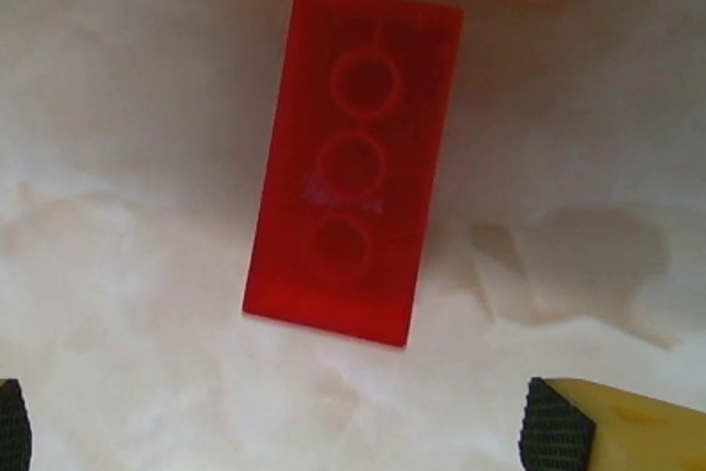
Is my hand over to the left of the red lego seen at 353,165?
Yes.
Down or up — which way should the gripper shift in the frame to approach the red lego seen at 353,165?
up
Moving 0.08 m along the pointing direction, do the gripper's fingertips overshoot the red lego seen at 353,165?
Yes.
